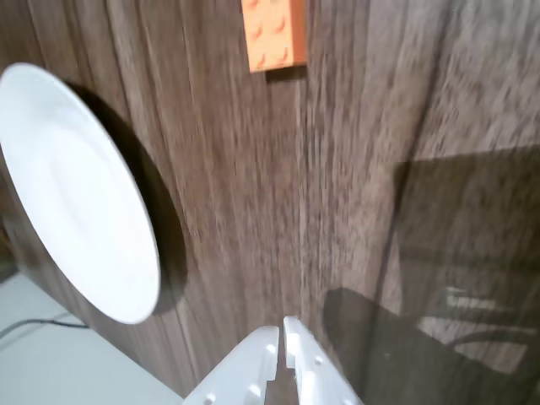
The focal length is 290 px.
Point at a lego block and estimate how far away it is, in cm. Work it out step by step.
Pixel: (274, 27)
Edges: (246, 35), (304, 34)
Size in the image = √((304 - 246)² + (35 - 34)²) = 58 px
Physical size ≈ 1.9 cm
Distance = focal length · physical size / size in the image = 290 · 1.9 / 58 = 9.5 cm
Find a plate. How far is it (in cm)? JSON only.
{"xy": [76, 187], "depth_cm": 24.1}
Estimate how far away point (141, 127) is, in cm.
17.1
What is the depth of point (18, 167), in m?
0.26
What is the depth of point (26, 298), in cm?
47.9
